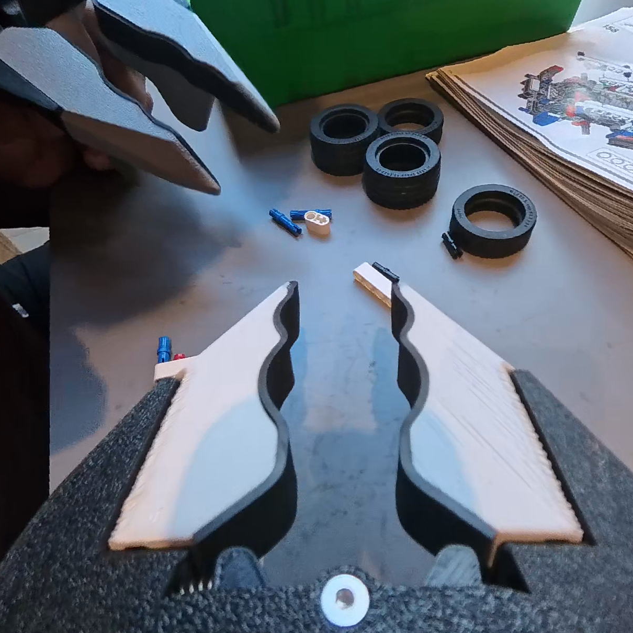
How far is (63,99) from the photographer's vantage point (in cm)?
17.9

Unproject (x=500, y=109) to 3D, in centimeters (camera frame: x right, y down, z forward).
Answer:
(11.7, -12.9, 25.9)

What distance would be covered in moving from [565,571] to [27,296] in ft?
1.394

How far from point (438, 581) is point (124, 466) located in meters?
0.054

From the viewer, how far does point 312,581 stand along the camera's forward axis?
0.479 ft

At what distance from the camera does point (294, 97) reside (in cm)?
31.5

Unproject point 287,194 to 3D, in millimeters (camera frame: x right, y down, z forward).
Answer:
(-15, -74, 264)

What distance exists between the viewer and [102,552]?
62 millimetres

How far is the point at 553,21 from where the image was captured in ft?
1.031

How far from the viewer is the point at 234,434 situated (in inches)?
3.14

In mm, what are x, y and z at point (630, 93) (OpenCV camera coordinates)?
(195, -136, 248)

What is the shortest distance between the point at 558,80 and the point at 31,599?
0.350 m

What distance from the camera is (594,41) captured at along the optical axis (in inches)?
11.73

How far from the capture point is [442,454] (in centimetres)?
7.3

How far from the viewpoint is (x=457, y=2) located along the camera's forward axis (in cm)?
28.6
